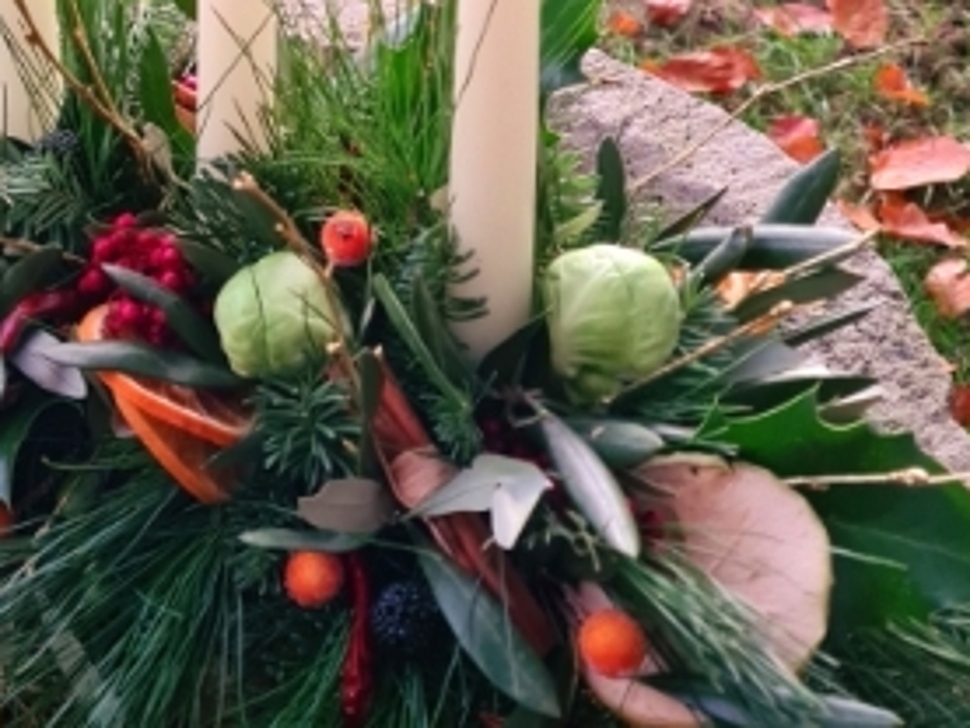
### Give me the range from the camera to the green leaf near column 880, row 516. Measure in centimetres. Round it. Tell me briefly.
The green leaf near column 880, row 516 appears at a camera distance of 70 centimeters.

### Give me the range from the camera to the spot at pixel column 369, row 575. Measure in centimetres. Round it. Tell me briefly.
The spot at pixel column 369, row 575 appears at a camera distance of 71 centimeters.

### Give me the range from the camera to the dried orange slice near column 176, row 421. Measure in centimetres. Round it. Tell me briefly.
The dried orange slice near column 176, row 421 appears at a camera distance of 71 centimeters.

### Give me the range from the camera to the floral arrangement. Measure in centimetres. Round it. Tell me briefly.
The floral arrangement appears at a camera distance of 72 centimeters.

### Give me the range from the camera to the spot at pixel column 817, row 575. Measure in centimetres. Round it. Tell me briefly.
The spot at pixel column 817, row 575 appears at a camera distance of 68 centimeters.

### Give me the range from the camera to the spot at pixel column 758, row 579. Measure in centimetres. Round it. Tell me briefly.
The spot at pixel column 758, row 579 appears at a camera distance of 68 centimeters.

